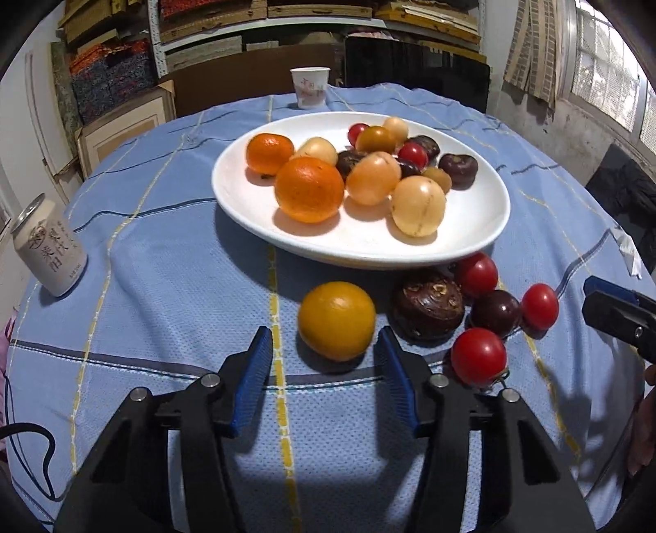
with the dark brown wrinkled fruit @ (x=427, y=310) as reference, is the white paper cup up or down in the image Up
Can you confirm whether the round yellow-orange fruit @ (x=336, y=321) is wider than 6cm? No
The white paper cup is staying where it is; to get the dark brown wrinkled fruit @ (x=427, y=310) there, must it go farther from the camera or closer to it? Farther
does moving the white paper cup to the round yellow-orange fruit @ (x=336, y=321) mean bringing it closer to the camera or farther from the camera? Closer
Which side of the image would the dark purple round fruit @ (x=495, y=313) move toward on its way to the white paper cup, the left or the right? Left
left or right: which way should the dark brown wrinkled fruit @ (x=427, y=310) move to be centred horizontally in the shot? Left
